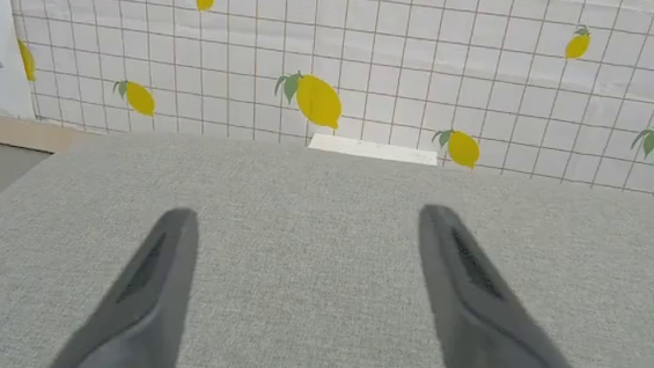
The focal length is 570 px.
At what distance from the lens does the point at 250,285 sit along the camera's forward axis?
0.314 metres

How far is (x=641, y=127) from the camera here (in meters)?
0.922

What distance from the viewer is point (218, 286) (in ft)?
1.021

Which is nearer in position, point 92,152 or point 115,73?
point 92,152

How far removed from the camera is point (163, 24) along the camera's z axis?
96.8cm

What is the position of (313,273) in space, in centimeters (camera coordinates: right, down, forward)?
(-0.8, 5.1, 32.5)

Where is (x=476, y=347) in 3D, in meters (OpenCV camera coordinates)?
(0.021, 0.023, 0.080)

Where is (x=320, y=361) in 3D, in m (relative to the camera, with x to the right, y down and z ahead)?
(-0.004, 0.085, 0.269)

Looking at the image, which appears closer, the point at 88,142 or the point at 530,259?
the point at 530,259

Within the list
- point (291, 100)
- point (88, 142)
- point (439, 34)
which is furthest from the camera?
point (291, 100)

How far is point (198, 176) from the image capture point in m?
0.424

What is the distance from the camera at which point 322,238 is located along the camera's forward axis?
35.5 cm

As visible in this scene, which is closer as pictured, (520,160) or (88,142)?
(88,142)

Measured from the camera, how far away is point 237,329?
0.935ft

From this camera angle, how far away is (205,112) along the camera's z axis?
1038 millimetres

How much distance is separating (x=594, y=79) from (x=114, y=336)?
0.950 meters

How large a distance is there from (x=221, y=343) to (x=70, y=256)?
0.122 m

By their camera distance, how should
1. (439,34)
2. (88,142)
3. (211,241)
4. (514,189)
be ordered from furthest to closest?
(439,34) > (88,142) > (514,189) > (211,241)

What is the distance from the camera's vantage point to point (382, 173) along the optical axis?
0.456 m

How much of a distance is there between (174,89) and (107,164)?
2.007 ft

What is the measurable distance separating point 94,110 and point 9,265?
32.44 inches

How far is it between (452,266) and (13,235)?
34.3 cm

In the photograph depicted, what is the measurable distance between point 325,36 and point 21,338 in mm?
752
